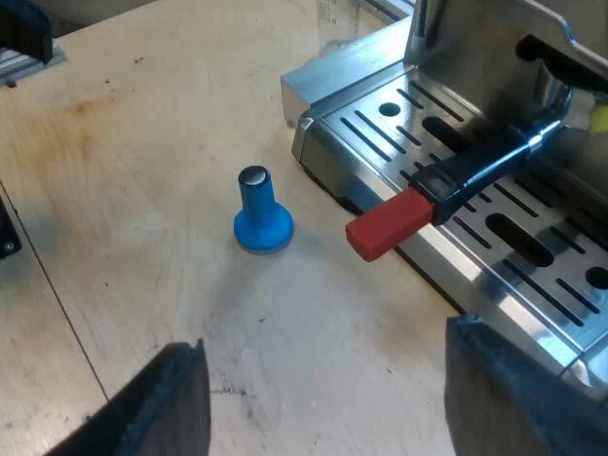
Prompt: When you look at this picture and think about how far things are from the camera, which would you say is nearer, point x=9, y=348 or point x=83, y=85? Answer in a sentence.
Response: Between point x=9, y=348 and point x=83, y=85, the one more in the foreground is point x=9, y=348.

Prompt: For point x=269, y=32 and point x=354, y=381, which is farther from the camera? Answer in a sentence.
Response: When point x=269, y=32 and point x=354, y=381 are compared by camera distance, the farther is point x=269, y=32.

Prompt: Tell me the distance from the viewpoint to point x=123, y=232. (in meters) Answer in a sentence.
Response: The image puts point x=123, y=232 at a depth of 0.523 m.

